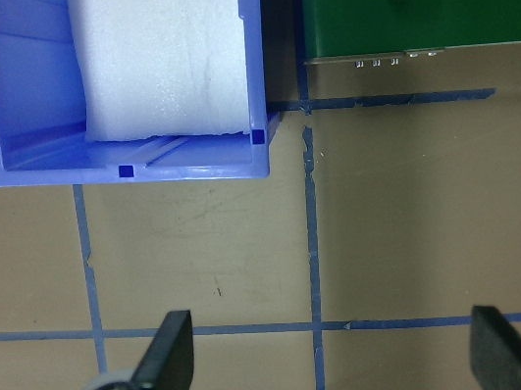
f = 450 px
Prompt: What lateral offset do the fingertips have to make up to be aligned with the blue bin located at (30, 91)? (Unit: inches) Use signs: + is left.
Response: +9

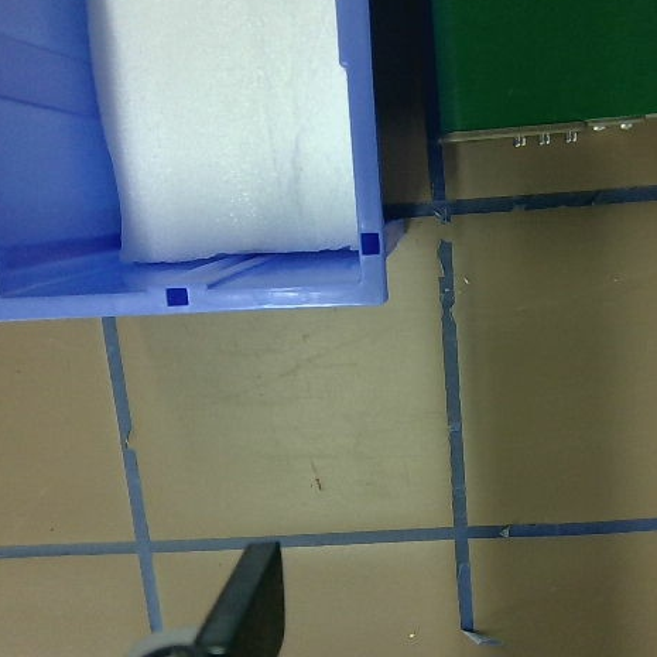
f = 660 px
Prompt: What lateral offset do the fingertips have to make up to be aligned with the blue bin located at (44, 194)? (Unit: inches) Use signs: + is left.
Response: +9

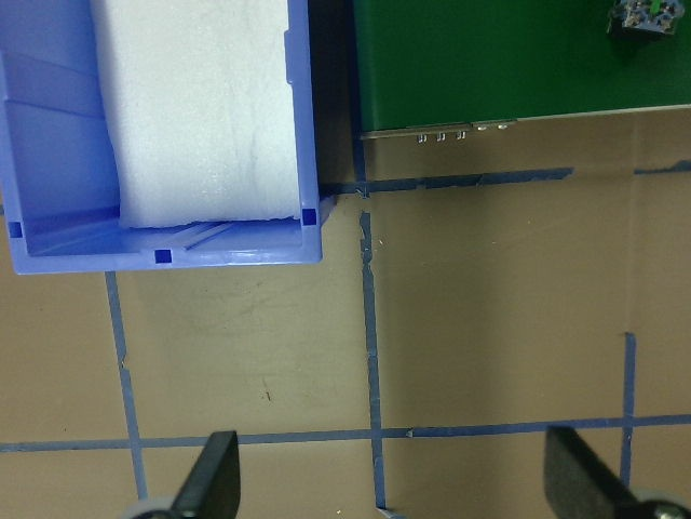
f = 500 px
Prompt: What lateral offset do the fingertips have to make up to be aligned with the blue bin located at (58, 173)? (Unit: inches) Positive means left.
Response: +9

